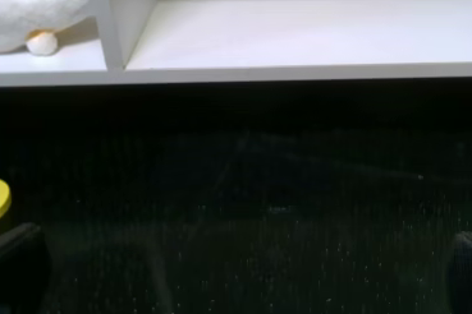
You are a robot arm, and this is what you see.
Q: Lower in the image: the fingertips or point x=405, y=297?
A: point x=405, y=297
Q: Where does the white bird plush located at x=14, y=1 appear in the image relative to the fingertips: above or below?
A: above
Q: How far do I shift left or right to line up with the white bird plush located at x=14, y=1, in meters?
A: left: 0.178 meters
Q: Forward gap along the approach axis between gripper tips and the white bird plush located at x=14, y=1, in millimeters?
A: 235 millimeters
